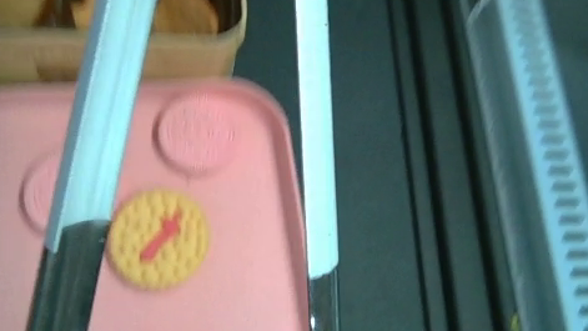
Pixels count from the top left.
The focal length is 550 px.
**Question:** If the pink cookie near [196, 131] were pushed to the left in the image, would it end up nearer the photo's centre?
[A] no [B] yes
**Answer:** A

**Question:** The pink cookie near [196, 131] would end up on which side, right or left, if the picture were turned through 180°?
[A] left [B] right
**Answer:** B

